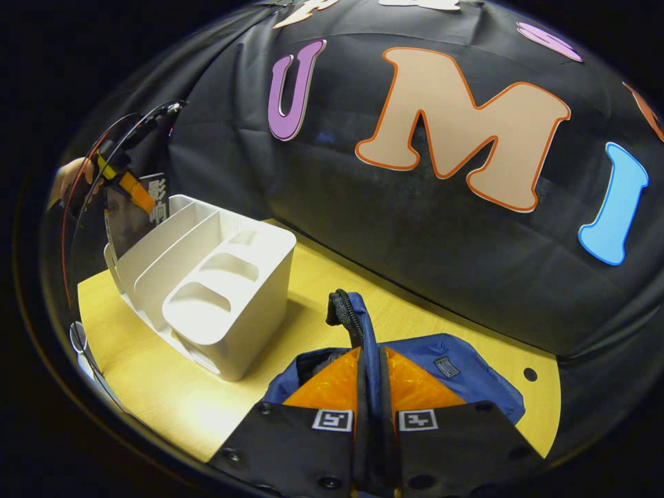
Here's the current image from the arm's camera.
Point (402, 201) or point (267, 200), which one's closer? Point (402, 201).
Point (266, 364) or point (255, 392), which one's closer? Point (255, 392).
Point (346, 165) or point (362, 130), which one's closer? Point (362, 130).
In this photo, does point (528, 227) lie less than 20 cm from the point the shot was taken from? (Y/N) N.
Taking depth into account, what's the distance between point (528, 227) and point (266, 364)? A rough figure will do. 58 cm.
Please give distance of point (267, 200) from point (346, 165). A rough figure will do. 32 cm.
